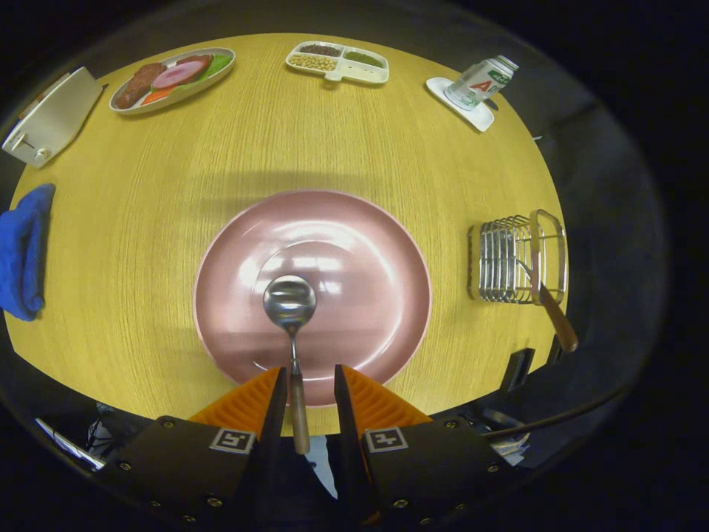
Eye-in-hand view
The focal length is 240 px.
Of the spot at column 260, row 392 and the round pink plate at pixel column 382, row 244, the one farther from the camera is the round pink plate at pixel column 382, row 244.
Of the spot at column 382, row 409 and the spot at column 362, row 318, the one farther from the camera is the spot at column 362, row 318.
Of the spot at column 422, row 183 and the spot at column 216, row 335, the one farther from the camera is the spot at column 422, row 183.
